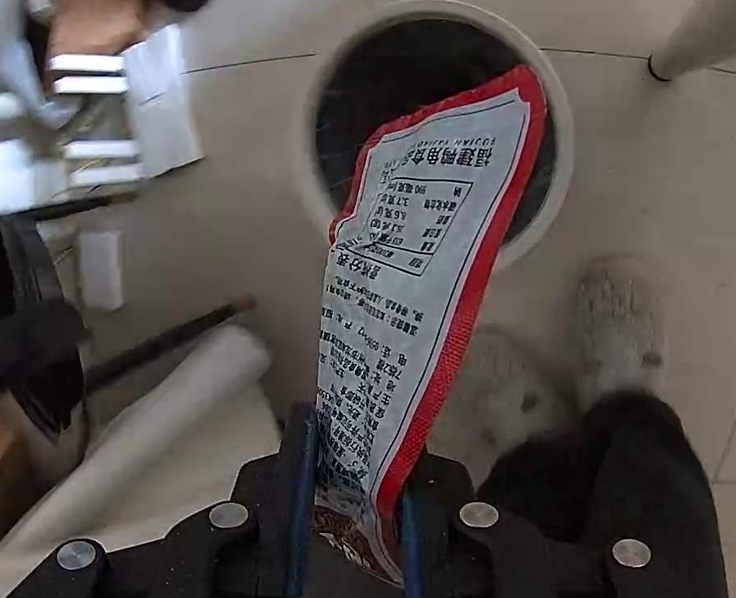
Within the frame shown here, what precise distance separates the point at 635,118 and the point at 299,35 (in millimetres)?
498

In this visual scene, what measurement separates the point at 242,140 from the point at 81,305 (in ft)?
1.97

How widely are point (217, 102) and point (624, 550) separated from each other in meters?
0.85

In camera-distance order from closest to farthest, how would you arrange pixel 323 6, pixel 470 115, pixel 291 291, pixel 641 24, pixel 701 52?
pixel 470 115 < pixel 701 52 < pixel 641 24 < pixel 323 6 < pixel 291 291

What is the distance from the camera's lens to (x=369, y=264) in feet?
0.36

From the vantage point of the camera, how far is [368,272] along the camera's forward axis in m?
0.11

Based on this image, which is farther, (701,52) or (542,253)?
(542,253)

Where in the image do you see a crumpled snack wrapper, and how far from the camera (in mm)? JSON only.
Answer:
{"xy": [421, 259], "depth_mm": 97}

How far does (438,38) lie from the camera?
431 mm

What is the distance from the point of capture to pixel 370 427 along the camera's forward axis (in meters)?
0.10

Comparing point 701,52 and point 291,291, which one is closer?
point 701,52

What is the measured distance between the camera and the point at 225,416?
701 millimetres

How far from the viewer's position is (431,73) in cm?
49.9

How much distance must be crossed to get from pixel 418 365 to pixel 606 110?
0.61m

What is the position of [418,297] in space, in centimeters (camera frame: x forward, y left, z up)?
(9.5, -0.9, 0.0)

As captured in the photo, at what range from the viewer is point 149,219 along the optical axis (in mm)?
893

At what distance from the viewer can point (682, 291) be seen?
1.890 ft

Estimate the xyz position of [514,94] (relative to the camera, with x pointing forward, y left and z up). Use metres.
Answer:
(0.090, -0.029, 0.040)
